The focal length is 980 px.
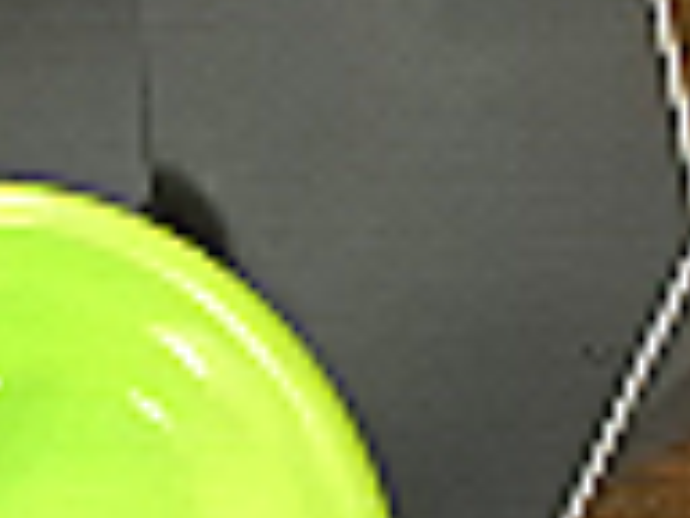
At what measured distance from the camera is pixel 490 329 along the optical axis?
40.8 centimetres

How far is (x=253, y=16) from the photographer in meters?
0.442

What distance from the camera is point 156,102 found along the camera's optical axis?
450 mm

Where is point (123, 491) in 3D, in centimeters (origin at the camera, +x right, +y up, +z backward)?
(-3.6, -3.7, -15.6)

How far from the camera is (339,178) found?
1.409ft

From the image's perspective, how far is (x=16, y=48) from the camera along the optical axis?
1.713 feet

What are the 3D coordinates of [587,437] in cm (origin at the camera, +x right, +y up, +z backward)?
(9.1, -6.7, -39.1)

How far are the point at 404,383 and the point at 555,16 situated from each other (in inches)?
6.50

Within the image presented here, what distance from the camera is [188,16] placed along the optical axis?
1.473 feet

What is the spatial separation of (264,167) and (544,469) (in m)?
0.171

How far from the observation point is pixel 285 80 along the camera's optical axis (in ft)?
1.434

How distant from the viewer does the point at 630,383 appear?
391 mm

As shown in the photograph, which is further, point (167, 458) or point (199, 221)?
point (199, 221)

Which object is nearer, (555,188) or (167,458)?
(167,458)

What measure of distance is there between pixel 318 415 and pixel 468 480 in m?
0.266

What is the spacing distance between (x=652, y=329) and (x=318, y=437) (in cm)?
27.2

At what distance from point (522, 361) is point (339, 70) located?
0.482 feet

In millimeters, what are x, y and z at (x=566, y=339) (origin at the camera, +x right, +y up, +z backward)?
(85, -31, -399)

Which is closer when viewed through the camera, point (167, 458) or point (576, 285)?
point (167, 458)

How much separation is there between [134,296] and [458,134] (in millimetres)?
285

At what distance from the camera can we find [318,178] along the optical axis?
0.431 metres
